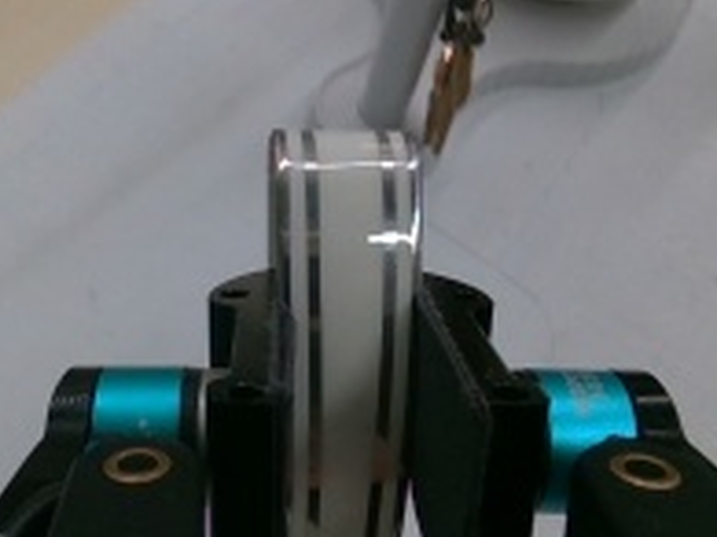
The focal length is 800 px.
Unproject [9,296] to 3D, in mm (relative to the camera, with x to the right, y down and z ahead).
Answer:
(-127, 10, 277)

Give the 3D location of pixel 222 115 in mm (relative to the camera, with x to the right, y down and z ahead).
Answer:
(-59, -65, 337)

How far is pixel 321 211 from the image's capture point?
8.6 cm

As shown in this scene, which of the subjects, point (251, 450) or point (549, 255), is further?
point (549, 255)

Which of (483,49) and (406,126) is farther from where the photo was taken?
(483,49)

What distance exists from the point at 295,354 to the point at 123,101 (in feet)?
0.907

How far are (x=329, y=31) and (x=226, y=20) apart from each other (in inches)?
1.88

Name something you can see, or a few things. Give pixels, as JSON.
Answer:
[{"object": "clear flat strip", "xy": [340, 395]}]

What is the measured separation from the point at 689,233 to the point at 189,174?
209mm

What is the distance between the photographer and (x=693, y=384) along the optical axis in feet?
1.022

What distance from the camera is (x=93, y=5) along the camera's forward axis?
0.385m

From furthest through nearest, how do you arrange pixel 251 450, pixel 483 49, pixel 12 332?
pixel 483 49 → pixel 12 332 → pixel 251 450

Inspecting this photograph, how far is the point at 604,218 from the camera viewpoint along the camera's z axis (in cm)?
34.6

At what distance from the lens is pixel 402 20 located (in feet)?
0.921

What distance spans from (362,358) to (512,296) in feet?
0.783

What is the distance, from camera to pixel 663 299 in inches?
12.99

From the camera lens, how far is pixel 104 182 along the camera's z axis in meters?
0.309

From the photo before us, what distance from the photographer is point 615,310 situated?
0.323 meters
